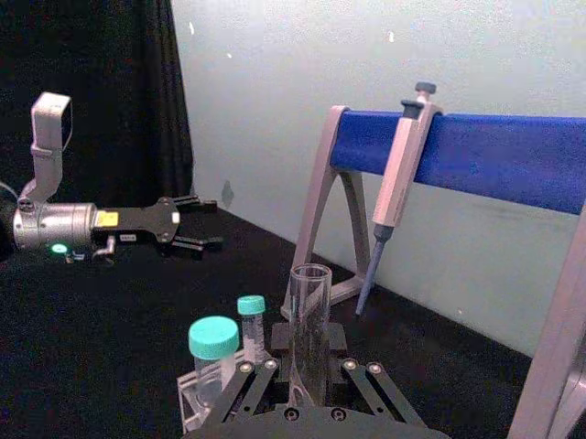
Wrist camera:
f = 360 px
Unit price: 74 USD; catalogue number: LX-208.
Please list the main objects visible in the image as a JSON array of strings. ["robotic arm with gripper", "foreground gripper", "clear open-topped tube", "large container with turquoise cap", "small container with turquoise cap", "clear rack", "pipette", "stand with blue crossbar", "black curtain"]
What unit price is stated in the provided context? 74 USD
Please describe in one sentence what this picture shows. The picture shows a laboratory-style scene in which a gripper in the foreground is at a clear, open-topped tube, with two turquoise-capped containers, a pipette hanging on a stand, and another robotic arm nearby.
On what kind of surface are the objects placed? The objects are placed on a black surface.
Find the depth of the tube at (310, 315). [centimetres] 14.0cm
